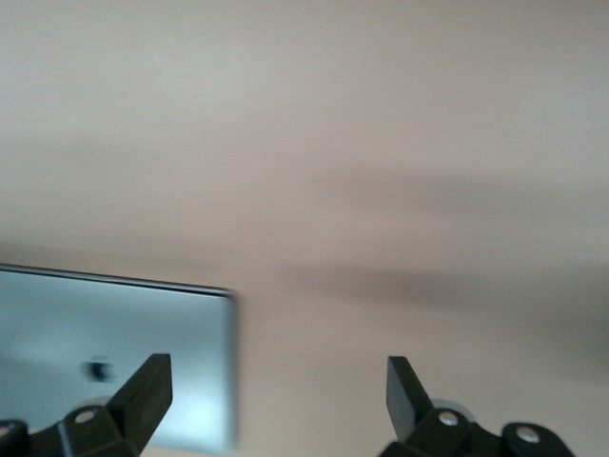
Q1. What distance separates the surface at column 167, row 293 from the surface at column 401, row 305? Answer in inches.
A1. That's roughly 9.3 inches.

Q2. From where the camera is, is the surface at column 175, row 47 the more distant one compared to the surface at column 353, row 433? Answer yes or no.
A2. no

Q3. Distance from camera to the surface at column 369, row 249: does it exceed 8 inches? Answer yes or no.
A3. yes

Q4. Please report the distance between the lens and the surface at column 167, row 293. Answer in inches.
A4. About 14.8 inches.

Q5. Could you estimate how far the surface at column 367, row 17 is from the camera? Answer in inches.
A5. Looks like 11.8 inches.

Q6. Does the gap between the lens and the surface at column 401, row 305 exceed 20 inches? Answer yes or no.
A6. no

